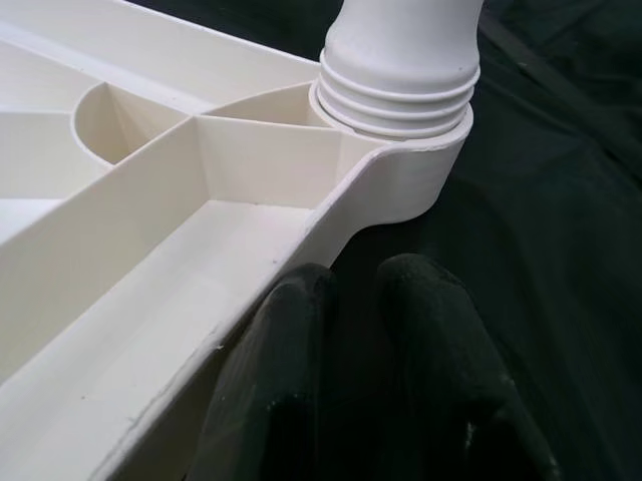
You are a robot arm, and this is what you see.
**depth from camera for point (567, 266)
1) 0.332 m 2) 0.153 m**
2) 0.153 m

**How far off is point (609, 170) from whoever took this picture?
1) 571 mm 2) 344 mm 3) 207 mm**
3) 207 mm

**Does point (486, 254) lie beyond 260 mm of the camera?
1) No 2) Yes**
1) No

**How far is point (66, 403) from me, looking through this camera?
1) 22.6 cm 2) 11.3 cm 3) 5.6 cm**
2) 11.3 cm

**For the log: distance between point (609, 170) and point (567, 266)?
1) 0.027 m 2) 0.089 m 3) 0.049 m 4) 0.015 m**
2) 0.089 m

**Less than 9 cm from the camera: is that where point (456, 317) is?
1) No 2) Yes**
2) Yes

